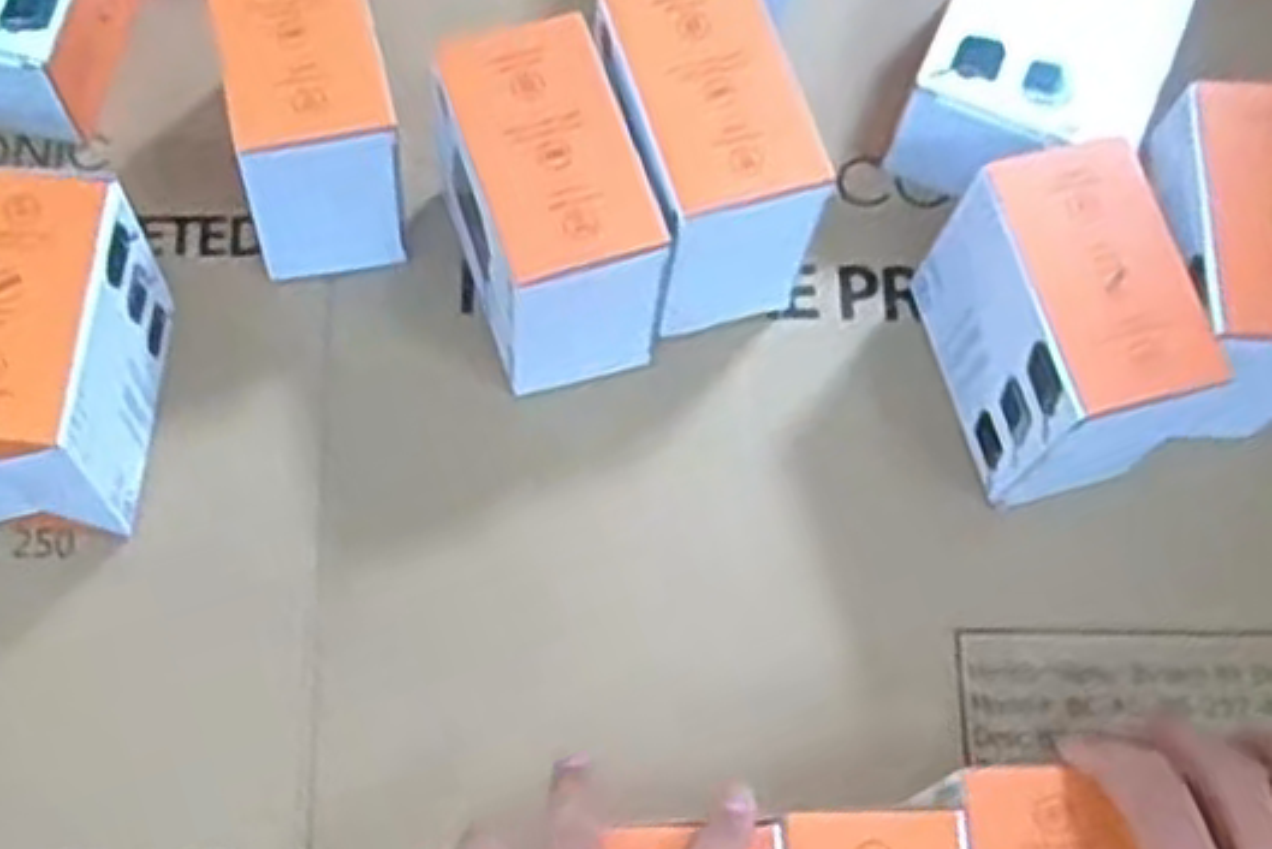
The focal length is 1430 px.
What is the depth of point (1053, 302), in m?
0.552
